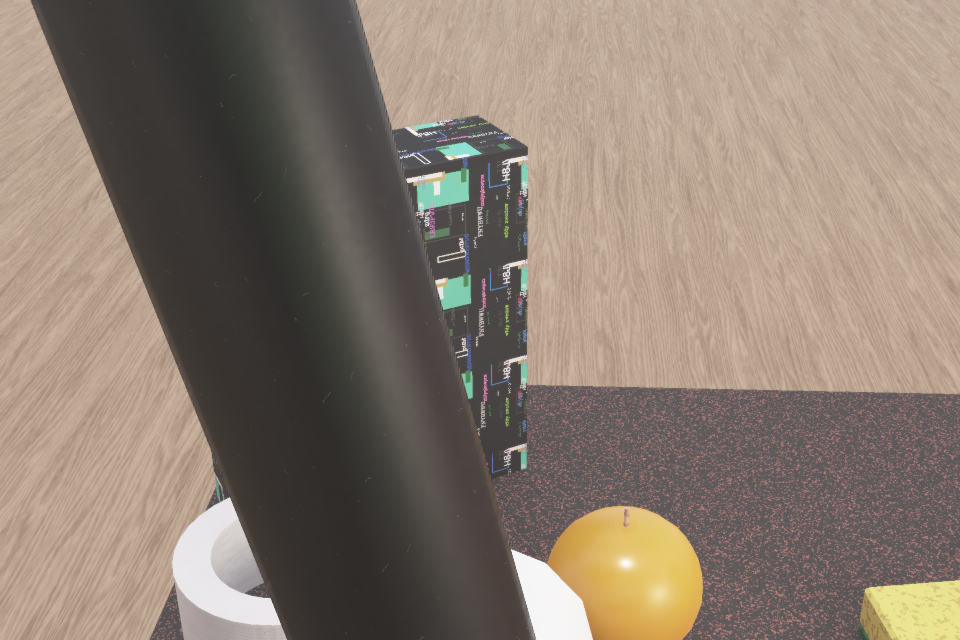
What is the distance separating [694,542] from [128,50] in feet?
1.643

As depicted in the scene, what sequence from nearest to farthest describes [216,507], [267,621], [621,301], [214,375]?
[214,375] → [267,621] → [216,507] → [621,301]

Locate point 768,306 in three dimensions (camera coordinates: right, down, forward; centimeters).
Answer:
(52.9, -2.5, 227.4)

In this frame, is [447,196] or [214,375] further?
[447,196]

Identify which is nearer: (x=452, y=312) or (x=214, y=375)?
(x=214, y=375)

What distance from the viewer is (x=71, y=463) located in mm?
1854

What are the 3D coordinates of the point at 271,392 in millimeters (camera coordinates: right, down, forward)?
(-51, 18, 305)

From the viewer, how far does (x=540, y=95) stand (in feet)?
11.176

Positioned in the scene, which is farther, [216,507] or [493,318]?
[493,318]

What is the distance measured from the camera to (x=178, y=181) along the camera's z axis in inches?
11.05

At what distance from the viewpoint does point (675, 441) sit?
30.72 inches

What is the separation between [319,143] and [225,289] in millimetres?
41

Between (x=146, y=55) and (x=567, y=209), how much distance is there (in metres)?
2.445

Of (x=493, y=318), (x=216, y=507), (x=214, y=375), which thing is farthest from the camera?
(x=493, y=318)

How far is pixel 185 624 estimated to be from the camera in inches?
23.58

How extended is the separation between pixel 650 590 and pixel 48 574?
1256 mm

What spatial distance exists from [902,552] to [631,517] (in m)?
0.183

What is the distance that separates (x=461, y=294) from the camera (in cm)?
67.9

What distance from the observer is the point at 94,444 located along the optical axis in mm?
1898

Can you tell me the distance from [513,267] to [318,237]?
15.82 inches

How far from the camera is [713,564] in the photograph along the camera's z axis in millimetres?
674

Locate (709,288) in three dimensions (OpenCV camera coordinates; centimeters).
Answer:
(43.4, -6.0, 234.2)

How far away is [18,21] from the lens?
4210 mm
